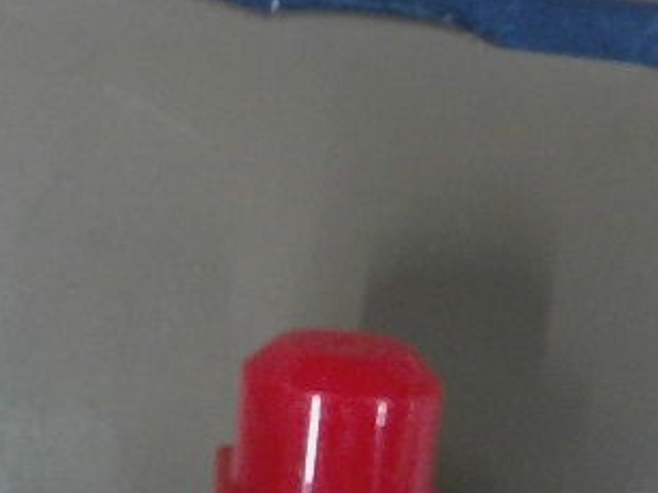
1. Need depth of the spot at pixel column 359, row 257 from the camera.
Approx. 0.172 metres
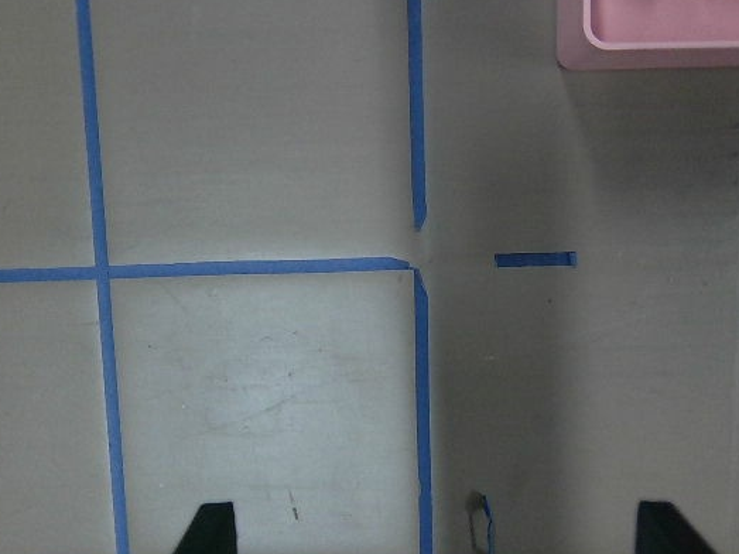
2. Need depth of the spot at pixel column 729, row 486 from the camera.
Approx. 0.498 metres
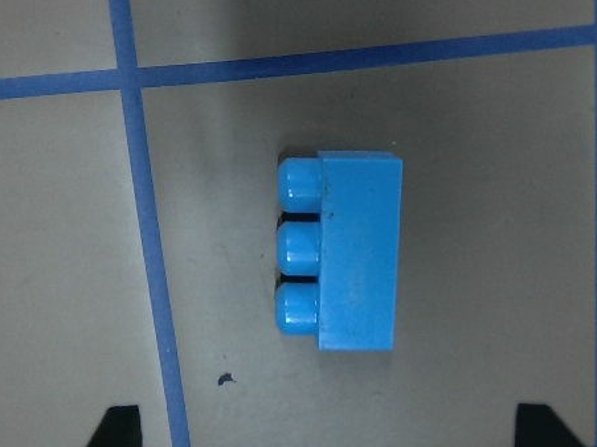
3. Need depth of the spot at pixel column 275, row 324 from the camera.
Approx. 0.333 metres
